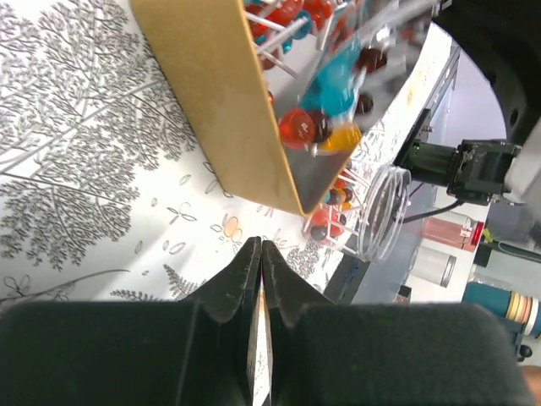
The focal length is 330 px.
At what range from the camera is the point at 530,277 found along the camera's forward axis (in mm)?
2502

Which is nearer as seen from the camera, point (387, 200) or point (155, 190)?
point (155, 190)

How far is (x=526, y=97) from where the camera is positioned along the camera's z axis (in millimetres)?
140

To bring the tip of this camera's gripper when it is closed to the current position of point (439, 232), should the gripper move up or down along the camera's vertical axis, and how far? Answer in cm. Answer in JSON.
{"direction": "down", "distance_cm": 5.1}

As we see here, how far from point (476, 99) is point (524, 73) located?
2.190ft

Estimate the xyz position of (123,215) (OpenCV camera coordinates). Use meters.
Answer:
(-0.059, 0.004, 0.139)

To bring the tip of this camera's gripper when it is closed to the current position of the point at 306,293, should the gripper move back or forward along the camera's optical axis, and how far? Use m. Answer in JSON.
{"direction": "back", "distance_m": 0.064}

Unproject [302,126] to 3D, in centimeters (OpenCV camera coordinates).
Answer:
(1.6, -3.3, 13.9)

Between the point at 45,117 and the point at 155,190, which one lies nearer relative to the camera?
the point at 45,117

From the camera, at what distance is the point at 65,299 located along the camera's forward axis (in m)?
0.127

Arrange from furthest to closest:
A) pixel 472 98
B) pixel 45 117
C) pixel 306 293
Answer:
pixel 472 98, pixel 45 117, pixel 306 293

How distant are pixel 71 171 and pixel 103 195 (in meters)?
0.016

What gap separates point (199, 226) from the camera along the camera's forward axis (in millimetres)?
179

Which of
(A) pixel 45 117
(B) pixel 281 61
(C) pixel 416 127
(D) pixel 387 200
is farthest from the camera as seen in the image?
(C) pixel 416 127

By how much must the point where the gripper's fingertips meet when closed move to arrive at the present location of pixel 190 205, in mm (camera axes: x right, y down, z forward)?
(-36, -18, 20)

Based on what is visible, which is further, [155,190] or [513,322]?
[513,322]

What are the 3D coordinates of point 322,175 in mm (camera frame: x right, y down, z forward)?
(33, -17, 188)

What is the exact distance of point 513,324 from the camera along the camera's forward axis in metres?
2.102

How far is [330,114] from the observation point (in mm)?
140

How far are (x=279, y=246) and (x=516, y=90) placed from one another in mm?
172

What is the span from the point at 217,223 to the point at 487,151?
42.0cm

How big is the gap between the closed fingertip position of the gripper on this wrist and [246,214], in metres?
0.064

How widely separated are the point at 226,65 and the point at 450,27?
0.478ft

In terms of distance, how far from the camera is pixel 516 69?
15.0cm

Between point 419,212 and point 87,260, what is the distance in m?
0.787

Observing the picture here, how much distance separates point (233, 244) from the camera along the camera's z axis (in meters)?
0.209

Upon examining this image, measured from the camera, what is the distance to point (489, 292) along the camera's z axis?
2250 millimetres
